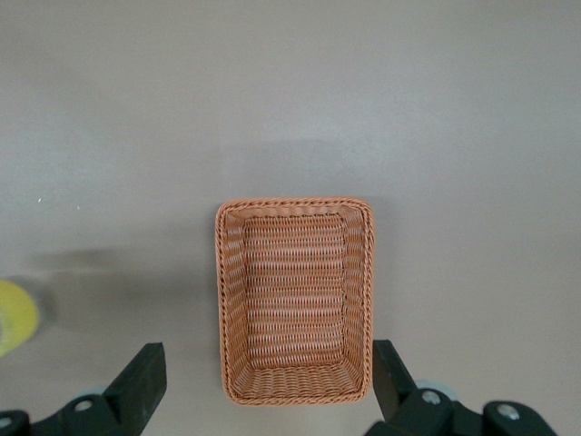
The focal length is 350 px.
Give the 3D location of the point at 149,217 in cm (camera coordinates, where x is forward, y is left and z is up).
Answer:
(59.2, 24.2, 0.3)

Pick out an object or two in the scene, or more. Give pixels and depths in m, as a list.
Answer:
- basket [227,300]: 0.558 m
- tape [14,318]: 0.552 m

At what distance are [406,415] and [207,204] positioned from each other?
1.736ft

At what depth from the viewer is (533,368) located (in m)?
0.630

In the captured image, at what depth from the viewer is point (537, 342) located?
2.048 feet

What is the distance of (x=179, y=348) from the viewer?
61.9 cm

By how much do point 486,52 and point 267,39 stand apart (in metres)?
0.353

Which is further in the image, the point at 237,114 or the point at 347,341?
the point at 347,341

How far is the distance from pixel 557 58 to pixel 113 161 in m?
0.743

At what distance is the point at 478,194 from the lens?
590 mm

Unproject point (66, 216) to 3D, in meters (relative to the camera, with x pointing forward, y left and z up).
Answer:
(0.590, 0.383, 0.005)

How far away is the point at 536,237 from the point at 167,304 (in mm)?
648

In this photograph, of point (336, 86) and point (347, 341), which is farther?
point (347, 341)

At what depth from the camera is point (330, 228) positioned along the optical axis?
1.943ft

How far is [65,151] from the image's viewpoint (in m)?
0.576

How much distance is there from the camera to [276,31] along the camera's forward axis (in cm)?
55.5

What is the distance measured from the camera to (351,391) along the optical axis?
0.575 m

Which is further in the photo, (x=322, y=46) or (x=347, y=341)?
(x=347, y=341)
